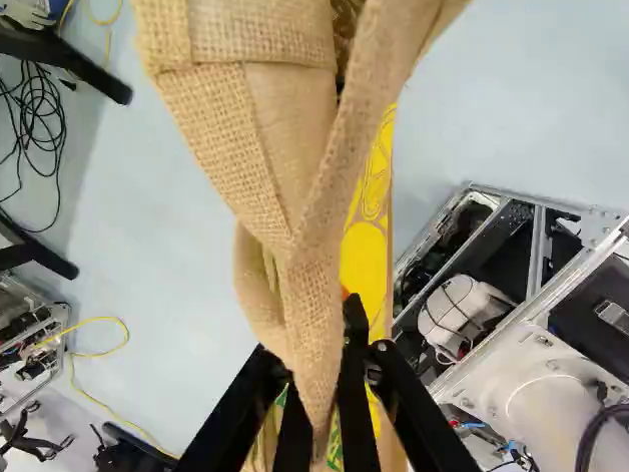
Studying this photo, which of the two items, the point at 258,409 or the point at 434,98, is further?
the point at 434,98

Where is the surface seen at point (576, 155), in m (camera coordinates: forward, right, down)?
(0.708, 0.827, -0.254)

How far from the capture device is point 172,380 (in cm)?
127.5

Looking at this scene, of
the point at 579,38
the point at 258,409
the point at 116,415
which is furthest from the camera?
the point at 116,415

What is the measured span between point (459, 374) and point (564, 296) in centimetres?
19.5

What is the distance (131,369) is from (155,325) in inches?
15.25

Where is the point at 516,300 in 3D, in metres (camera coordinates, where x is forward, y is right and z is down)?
(0.449, 0.402, 0.127)

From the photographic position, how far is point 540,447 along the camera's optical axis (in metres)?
0.28

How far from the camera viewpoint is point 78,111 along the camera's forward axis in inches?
36.17

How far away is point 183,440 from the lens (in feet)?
4.68

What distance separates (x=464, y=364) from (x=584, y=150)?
2.763 ft

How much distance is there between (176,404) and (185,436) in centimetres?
27.4

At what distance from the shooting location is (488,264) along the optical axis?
1.740ft

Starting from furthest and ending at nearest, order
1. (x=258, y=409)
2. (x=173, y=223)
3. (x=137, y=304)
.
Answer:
(x=137, y=304) → (x=173, y=223) → (x=258, y=409)

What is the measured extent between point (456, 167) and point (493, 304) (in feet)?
1.66

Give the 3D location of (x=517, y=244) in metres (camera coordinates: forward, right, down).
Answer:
(0.500, 0.445, 0.017)

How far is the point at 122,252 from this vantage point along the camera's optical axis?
1077 mm

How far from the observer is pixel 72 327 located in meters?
1.26

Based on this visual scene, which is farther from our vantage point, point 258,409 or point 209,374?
point 209,374

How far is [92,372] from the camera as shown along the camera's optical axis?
1361 millimetres

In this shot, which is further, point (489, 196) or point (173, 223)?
point (173, 223)

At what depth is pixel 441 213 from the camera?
2.551 ft

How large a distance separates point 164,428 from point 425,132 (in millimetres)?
2066
